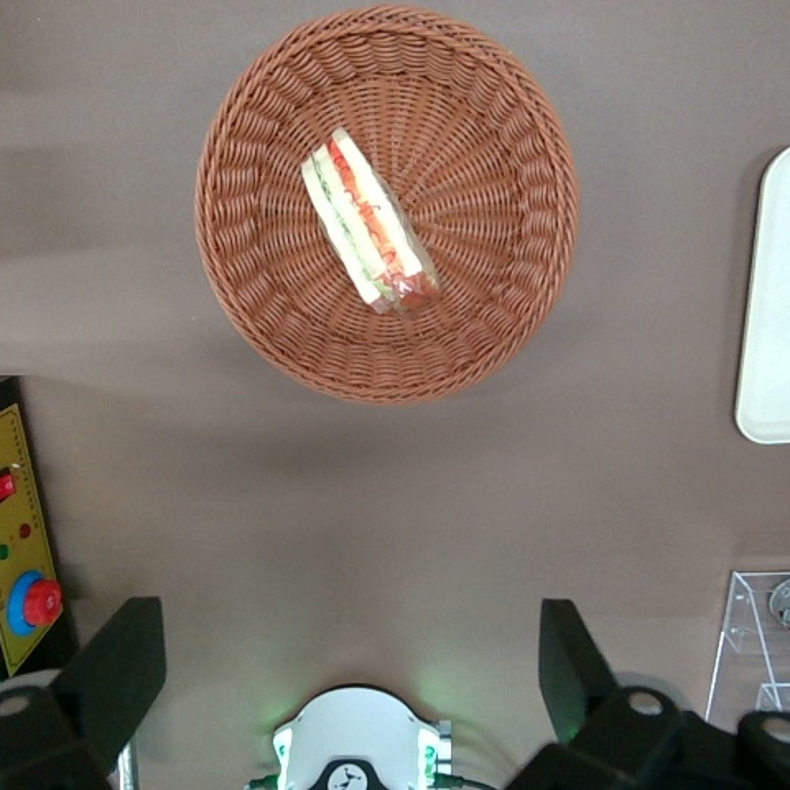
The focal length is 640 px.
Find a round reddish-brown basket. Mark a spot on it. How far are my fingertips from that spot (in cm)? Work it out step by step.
Where the fingertips would meet: pixel (357, 608), depth ≈ 16.3 cm
Round reddish-brown basket: pixel (438, 106), depth ≈ 50.0 cm
Forward = object depth - fingertip depth = 50.0 - 16.3 = 33.7 cm
Right of the fingertips ≈ 3.9 cm
Down from the fingertips ≈ -28.6 cm
Distance = √(forward² + right² + down²) = √(33.7² + 3.9² + (-28.6)²) = 44.4 cm
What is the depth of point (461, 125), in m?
0.505
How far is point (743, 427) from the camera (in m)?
0.593
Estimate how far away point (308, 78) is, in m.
0.479
